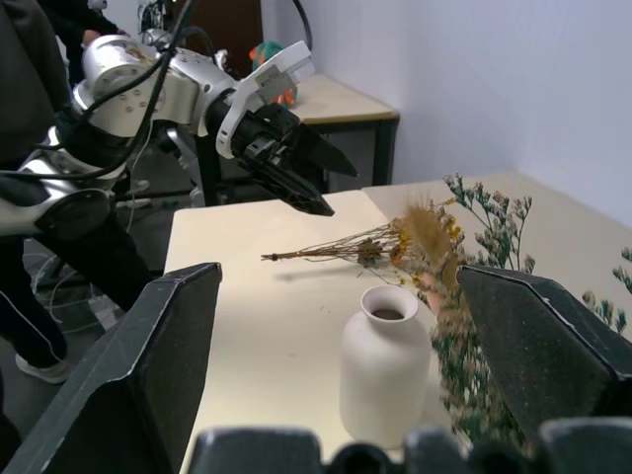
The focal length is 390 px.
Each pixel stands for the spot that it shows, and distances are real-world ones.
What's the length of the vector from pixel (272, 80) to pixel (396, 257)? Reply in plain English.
Somewhere around 344 mm.
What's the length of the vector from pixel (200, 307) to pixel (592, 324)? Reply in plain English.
Somewhere around 77 mm.
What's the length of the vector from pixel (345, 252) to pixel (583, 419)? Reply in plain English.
Somewhere around 542 mm.
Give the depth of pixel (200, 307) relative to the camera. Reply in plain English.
Estimated at 88 mm.
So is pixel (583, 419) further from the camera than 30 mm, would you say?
Yes
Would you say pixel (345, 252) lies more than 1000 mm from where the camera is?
No
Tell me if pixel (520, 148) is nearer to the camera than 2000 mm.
Yes
